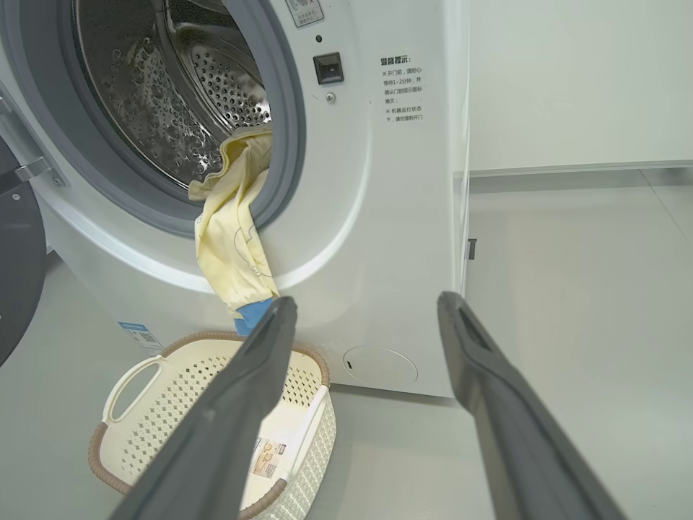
What is the depth value of the surface at <576, 430> (m)? No need to be exact. Return JSON.
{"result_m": 0.46}
What depth would a depth sensor at the camera report for the surface at <582, 113> (m)? No need to be exact. Return JSON.
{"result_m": 0.76}
I'd like to know the distance between the surface at <582, 113> and the surface at <45, 22>. Give it in m. No need to be exact. Return JSON.
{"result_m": 0.94}
Where along the depth axis is the surface at <500, 102>, counting from the camera (m)? No need to be exact. Return JSON.
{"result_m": 0.78}
how about the surface at <51, 313>, is it farther than 0.4 m from the camera
Return JSON.
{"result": true}
The surface at <51, 313> to the surface at <550, 77>, how far (m)? No need to be exact. Return JSON.
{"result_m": 1.33}
how far away is the surface at <45, 22> from the camera in this shot
Give it in m. No need to be exact. Return JSON.
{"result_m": 0.37}
